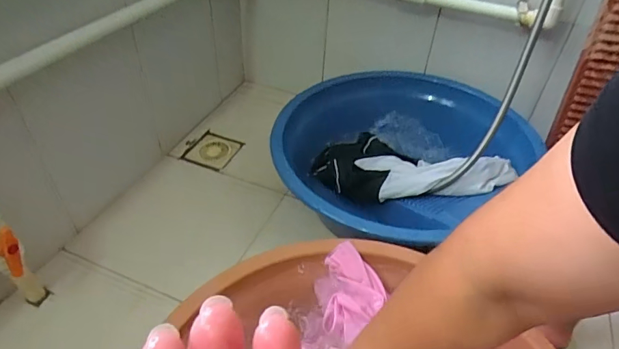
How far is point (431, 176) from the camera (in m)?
0.74
